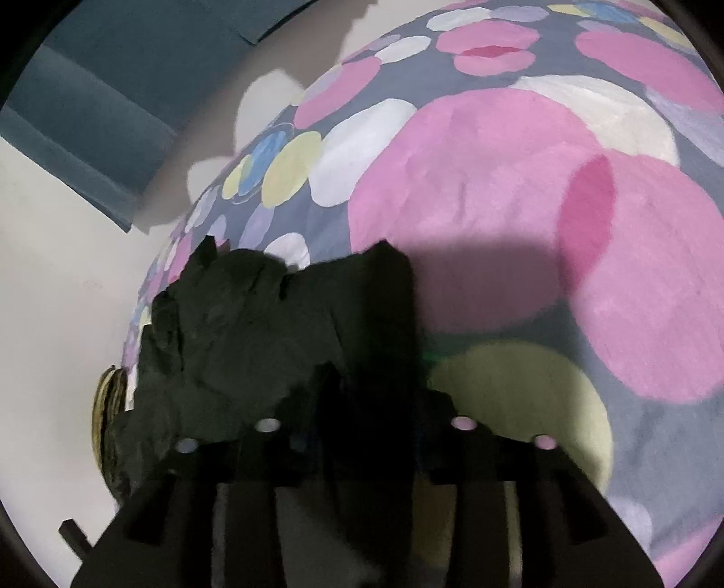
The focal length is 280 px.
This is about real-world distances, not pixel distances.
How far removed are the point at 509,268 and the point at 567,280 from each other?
0.028 m

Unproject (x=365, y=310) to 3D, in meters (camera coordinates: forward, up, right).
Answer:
(0.120, -0.003, 0.000)

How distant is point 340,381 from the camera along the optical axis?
11.3 centimetres

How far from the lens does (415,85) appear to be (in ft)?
0.660

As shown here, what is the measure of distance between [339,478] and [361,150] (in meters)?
0.231

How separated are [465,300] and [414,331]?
2.8cm

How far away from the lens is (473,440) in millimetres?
69

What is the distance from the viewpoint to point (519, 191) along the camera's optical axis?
118mm

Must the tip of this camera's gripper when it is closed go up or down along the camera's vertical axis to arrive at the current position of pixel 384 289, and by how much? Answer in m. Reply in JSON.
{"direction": "up", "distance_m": 0.043}

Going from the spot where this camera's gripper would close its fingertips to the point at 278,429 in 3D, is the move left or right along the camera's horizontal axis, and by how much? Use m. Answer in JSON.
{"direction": "left", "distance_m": 0.029}

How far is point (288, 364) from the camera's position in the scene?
14.3cm

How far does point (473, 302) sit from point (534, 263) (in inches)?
1.33

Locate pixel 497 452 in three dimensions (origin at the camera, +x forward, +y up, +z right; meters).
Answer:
(0.063, -0.042, 0.037)

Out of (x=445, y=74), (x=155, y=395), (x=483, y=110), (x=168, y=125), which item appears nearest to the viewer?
(x=483, y=110)

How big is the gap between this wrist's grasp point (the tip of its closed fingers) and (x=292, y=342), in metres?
0.046

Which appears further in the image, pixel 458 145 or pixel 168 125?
pixel 168 125

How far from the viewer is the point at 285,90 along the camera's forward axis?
0.444m

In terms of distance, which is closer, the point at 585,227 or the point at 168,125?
the point at 585,227

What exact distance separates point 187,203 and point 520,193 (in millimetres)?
824

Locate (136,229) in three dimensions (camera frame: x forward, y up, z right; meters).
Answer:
(0.658, 0.243, -0.761)

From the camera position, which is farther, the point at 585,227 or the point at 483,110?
the point at 483,110

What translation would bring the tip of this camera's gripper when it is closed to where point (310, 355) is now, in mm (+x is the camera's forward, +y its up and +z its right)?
(5, 11, -29)

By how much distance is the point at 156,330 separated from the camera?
1.008 ft

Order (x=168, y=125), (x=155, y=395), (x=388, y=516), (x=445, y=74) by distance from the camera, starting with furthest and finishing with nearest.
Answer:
1. (x=168, y=125)
2. (x=155, y=395)
3. (x=445, y=74)
4. (x=388, y=516)

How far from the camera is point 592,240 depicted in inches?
3.52

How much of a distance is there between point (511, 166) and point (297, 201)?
188 mm

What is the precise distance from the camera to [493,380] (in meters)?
0.103
